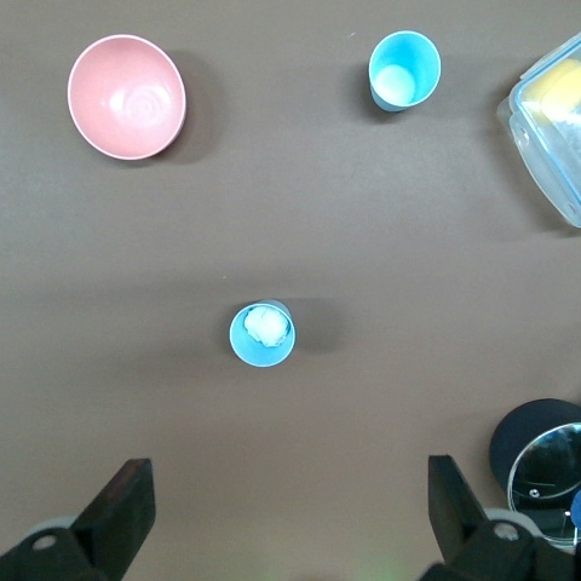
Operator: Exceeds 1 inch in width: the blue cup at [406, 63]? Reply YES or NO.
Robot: YES
